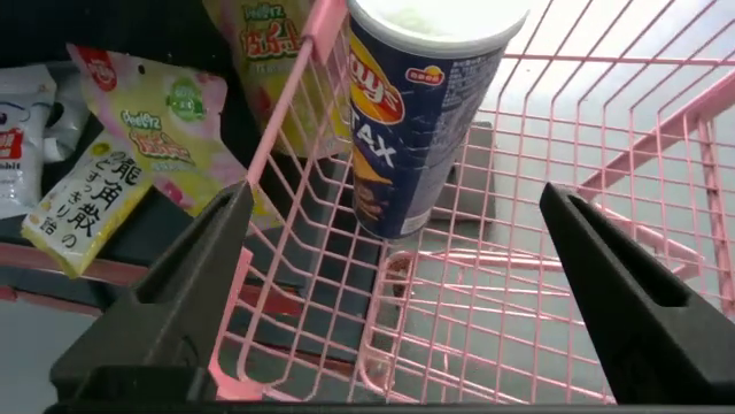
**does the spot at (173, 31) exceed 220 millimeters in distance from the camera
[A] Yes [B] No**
[A] Yes

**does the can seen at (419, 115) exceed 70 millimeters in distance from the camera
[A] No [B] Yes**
[B] Yes

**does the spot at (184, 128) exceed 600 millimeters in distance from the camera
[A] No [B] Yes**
[A] No

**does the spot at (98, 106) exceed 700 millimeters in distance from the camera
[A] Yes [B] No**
[B] No

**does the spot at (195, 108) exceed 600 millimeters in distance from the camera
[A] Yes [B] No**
[B] No

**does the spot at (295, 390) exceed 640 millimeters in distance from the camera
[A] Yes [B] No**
[A] Yes

